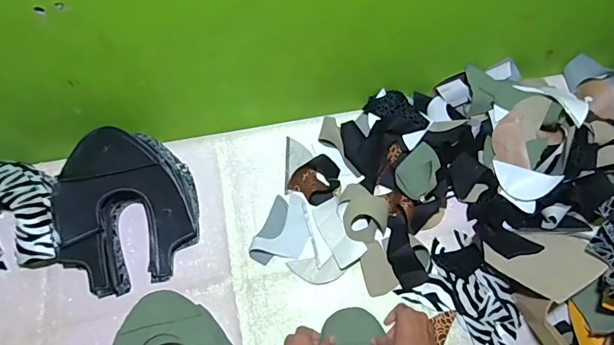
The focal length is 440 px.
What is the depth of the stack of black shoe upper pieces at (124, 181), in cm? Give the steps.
Edge pixels: (118, 128), (118, 296)
Actual size ≈ 25.8 cm
Size in the image = 296 − 128 = 168 px
Distance = focal length × actual size / size in the image = 440 × 25.8 / 168 = 67.6 cm
